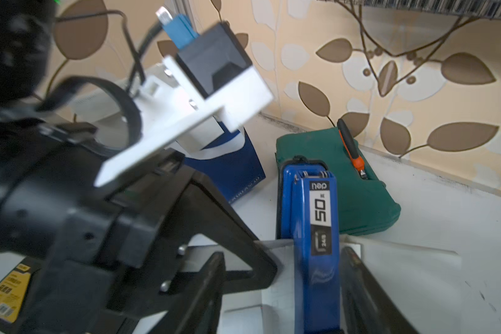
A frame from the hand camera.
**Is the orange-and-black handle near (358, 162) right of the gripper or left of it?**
right

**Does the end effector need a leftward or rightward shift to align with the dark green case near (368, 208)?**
right

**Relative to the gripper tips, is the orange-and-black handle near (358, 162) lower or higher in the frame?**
higher

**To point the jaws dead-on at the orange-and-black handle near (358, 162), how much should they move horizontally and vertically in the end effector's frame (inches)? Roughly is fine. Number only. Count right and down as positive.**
6, 5

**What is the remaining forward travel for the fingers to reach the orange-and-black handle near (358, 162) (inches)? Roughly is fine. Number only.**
12

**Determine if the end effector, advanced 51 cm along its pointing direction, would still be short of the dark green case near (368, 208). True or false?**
false

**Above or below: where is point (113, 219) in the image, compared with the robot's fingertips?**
above

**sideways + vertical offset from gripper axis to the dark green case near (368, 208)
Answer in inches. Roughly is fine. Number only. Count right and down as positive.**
6, 7

